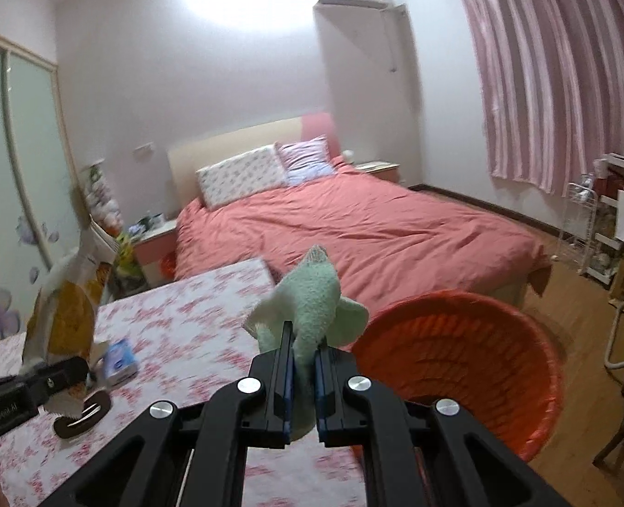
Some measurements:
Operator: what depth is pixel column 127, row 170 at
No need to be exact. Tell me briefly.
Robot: Pixel column 127, row 170 has a depth from the camera of 199 cm.
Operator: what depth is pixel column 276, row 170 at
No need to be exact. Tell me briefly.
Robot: Pixel column 276, row 170 has a depth from the camera of 223 cm.
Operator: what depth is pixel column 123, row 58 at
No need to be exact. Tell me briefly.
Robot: Pixel column 123, row 58 has a depth from the camera of 162 cm.
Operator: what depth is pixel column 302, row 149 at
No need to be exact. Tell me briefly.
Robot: Pixel column 302, row 149 has a depth from the camera of 235 cm.
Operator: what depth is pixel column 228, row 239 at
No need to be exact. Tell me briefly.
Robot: Pixel column 228, row 239 has a depth from the camera of 146 cm.
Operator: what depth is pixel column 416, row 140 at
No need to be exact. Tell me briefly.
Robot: Pixel column 416, row 140 has a depth from the camera of 295 cm.
